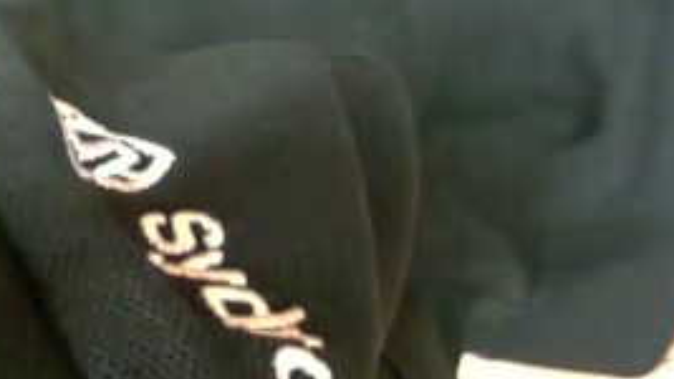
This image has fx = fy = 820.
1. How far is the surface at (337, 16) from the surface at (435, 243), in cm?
8.6 centimeters
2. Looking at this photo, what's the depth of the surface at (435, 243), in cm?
29.2 centimeters
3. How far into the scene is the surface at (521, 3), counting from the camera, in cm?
29.3 centimeters
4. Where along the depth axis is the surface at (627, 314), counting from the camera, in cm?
30.0 centimeters
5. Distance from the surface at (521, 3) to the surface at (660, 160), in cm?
6.8 centimeters
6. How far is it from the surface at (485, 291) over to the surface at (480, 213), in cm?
2.7 centimeters
